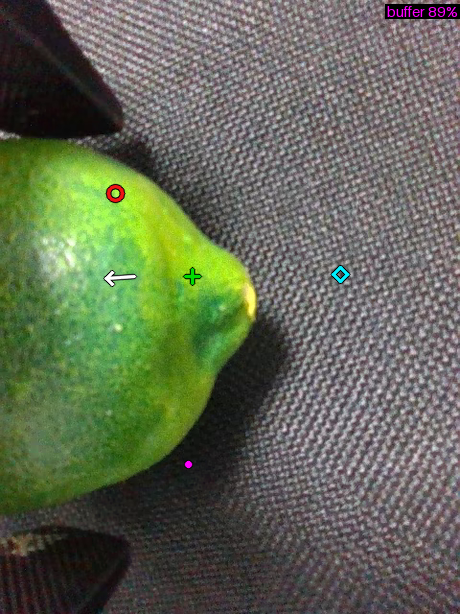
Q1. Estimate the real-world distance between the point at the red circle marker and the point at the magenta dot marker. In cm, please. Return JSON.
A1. {"value_cm": 7}

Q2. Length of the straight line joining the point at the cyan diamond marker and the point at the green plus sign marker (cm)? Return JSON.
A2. {"value_cm": 4}

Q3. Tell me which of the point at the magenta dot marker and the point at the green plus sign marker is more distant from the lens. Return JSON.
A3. {"value": "point at the magenta dot marker"}

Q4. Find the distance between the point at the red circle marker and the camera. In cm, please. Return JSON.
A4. {"value_cm": 8}

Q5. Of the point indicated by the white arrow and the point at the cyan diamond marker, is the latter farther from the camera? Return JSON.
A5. {"value": true}

